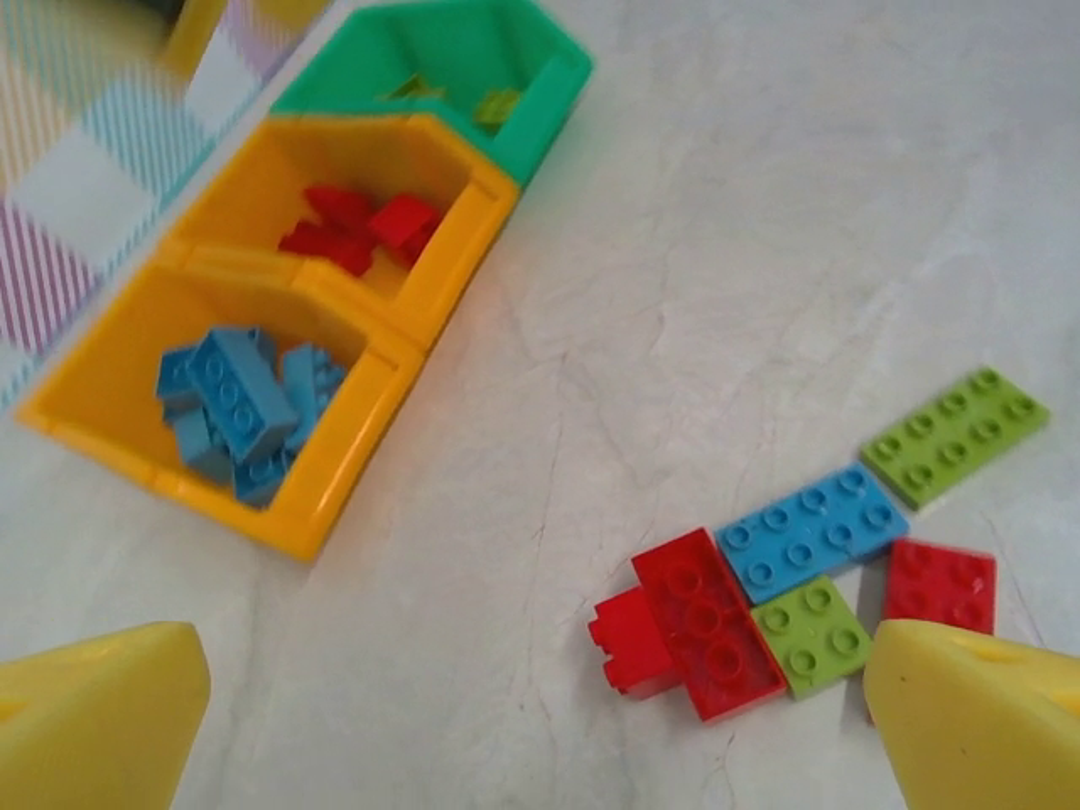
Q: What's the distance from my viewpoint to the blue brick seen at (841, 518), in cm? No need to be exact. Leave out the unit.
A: 25
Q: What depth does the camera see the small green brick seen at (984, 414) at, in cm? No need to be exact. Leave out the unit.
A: 26
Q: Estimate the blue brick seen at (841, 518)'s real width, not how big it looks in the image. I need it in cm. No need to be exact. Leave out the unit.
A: 3
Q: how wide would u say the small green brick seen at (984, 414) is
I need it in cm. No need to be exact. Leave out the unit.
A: 3
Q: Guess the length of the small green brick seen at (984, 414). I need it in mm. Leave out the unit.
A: 66
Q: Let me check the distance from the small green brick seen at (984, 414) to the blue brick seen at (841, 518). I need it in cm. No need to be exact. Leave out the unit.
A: 8
